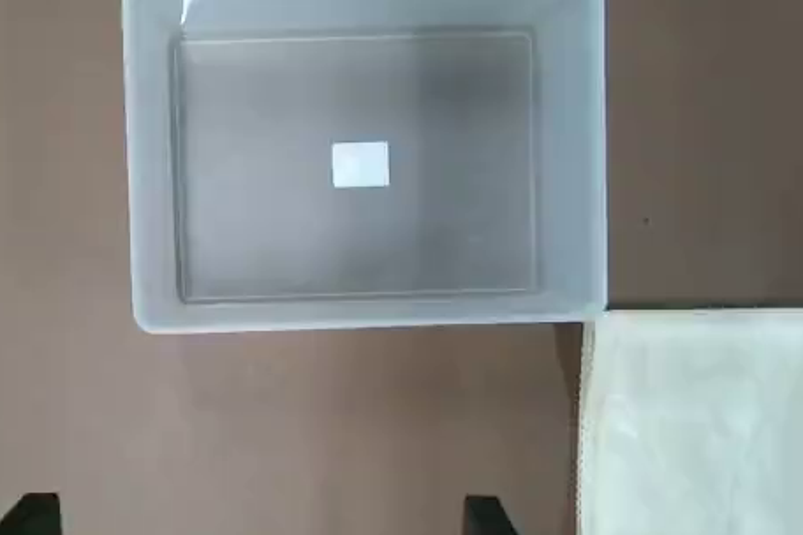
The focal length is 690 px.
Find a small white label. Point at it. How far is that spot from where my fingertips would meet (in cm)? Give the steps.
Where the fingertips would meet: at (266, 505), depth ≈ 15.6 cm
Small white label: at (360, 164), depth ≈ 56.2 cm
Ahead = object depth − fingertip depth = 56.2 − 15.6 = 40.6 cm
Right of the fingertips ≈ 5.6 cm
Down from the fingertips ≈ -14.9 cm
Distance = √(ahead² + right² + down²) = √(40.6² + 5.6² + (-14.9)²) = 43.6 cm
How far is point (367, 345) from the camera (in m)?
0.566
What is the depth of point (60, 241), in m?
0.563
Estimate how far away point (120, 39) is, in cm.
55.6
